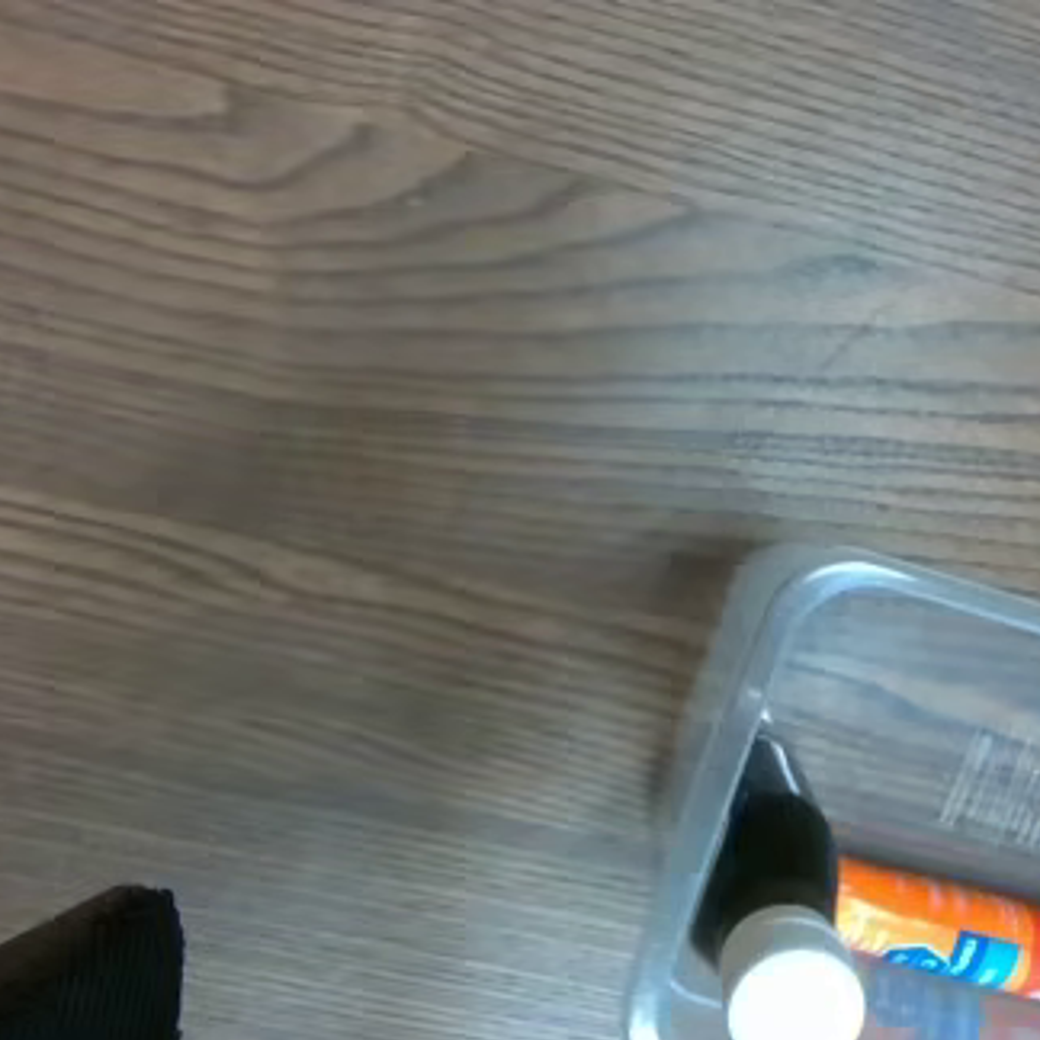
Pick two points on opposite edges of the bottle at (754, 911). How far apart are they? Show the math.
Actual size ≈ 3.3 cm
Endpoints: (693, 923), (832, 896)
Apparent size = sqrt((832 - 693)^2 + (923 - 896)^2) = 142 px
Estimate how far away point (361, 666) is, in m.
0.315
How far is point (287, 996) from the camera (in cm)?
33.2
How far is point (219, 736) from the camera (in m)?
0.315
